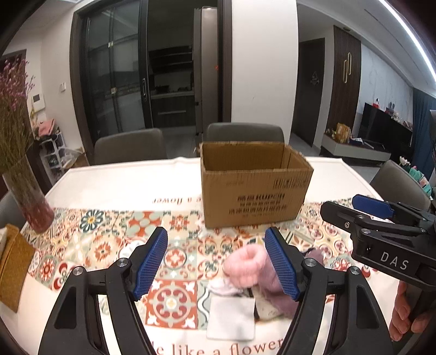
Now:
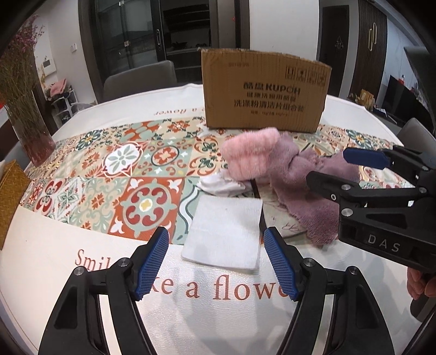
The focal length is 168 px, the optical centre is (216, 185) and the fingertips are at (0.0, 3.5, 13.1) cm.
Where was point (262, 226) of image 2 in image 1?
[255, 314]
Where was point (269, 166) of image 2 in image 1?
[259, 279]
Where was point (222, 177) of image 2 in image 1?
[225, 284]
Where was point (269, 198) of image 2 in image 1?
[259, 295]
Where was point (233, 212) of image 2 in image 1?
[236, 306]
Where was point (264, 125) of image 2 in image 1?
[253, 223]
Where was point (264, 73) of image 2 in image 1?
[255, 187]
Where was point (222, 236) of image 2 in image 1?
[230, 322]
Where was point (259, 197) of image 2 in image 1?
[253, 296]
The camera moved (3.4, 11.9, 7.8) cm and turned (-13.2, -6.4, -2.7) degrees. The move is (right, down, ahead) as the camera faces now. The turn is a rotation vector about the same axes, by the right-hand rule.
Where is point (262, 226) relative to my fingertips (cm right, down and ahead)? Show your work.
Match in image 1: (255, 314)
Lens distortion: too large to triangulate
Depth by eye ≈ 16.2 cm
Right of the camera ≈ 4.6 cm
Down from the camera ≈ 4.1 cm
From the fingertips = (right, down, depth) − fingertips = (4.6, 4.1, 16.2) − (0.0, 3.5, 13.1) = (4.6, 0.6, 3.1) cm
Is that point where the fingertips would close? no
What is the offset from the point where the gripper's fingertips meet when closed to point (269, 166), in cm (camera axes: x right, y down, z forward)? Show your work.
Match in image 1: (259, 279)
Lens distortion: too large to triangulate
Depth by eye ≈ 17.2 cm
Right of the camera ≈ 5.7 cm
Down from the camera ≈ -2.1 cm
From the fingertips = (right, down, depth) − fingertips = (5.7, -2.1, 17.2) − (0.0, 3.5, 13.1) = (5.7, -5.6, 4.1) cm
Is that point where the fingertips would close? no
